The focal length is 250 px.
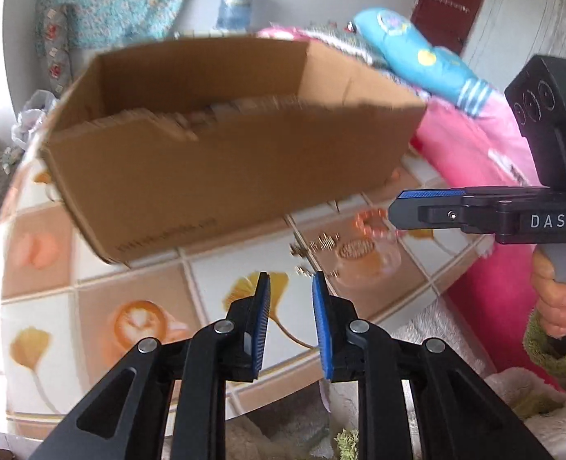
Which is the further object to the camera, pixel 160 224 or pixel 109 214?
pixel 160 224

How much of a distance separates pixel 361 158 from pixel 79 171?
8.22 inches

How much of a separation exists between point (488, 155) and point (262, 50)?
0.510m

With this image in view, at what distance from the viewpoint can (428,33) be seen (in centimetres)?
186.4

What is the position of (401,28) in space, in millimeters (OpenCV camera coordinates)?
(371, -633, 531)

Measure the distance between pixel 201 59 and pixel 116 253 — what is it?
0.837ft

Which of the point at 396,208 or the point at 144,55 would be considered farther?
the point at 144,55

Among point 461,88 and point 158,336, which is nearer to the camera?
point 158,336

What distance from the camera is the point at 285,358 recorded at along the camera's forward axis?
148 millimetres

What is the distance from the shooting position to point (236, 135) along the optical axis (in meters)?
0.128

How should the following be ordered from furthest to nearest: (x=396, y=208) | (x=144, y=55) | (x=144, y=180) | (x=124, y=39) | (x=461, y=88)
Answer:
(x=124, y=39)
(x=461, y=88)
(x=144, y=55)
(x=396, y=208)
(x=144, y=180)

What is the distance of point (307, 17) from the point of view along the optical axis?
5.364 ft

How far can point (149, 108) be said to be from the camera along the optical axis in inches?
10.55

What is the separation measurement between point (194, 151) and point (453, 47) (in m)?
3.128

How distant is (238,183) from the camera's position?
16.1cm

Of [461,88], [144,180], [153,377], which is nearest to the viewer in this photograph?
[153,377]

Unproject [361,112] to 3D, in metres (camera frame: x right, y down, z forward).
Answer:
(0.055, -0.083, 0.157)

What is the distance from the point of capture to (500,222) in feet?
0.269

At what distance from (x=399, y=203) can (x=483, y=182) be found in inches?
11.46

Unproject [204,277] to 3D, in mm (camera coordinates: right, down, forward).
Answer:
(-57, 34, 174)

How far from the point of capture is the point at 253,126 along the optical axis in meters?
0.128

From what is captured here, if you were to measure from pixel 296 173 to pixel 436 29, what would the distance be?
10.529ft

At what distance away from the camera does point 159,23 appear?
3.887 feet
